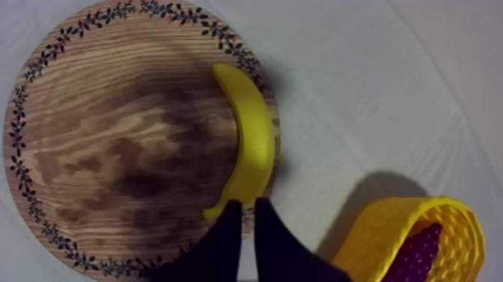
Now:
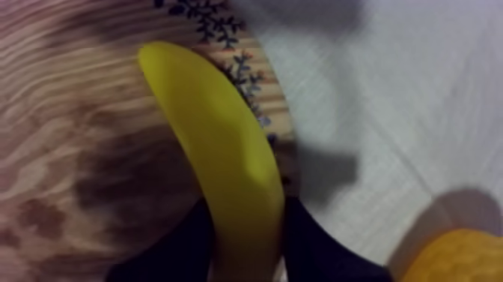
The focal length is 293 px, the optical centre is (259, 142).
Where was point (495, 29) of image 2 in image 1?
[410, 73]
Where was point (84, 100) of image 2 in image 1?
[174, 86]
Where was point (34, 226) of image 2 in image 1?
[118, 156]
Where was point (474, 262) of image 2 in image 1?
[392, 202]
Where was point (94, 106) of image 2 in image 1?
[179, 90]
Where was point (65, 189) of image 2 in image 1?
[150, 132]
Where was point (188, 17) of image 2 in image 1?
[233, 55]
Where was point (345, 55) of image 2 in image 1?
[307, 82]
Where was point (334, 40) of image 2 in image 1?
[302, 74]
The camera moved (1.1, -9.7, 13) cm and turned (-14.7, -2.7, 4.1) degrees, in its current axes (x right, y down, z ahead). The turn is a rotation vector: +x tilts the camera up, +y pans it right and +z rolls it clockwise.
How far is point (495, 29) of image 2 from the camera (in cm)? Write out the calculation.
Match in image 1: (410, 73)
Lens distortion: too large to triangulate
Depth by eye: about 17.1 cm
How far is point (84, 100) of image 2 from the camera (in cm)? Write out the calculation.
Match in image 1: (174, 86)
Lens distortion: too large to triangulate
Depth by eye: about 12.8 cm
